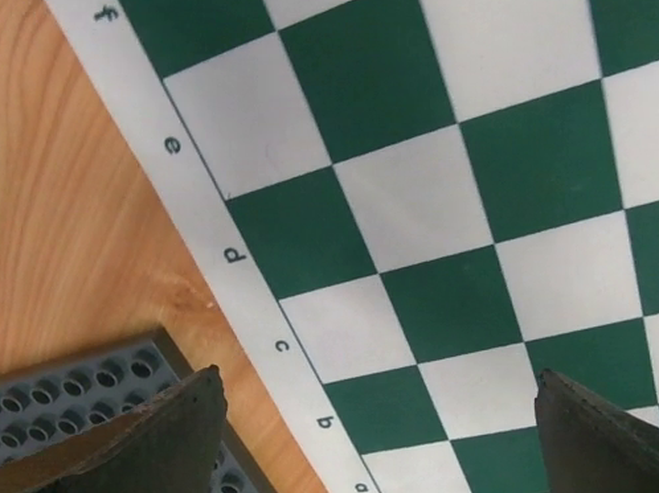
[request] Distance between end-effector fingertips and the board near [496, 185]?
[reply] I estimate 6.4 centimeters.
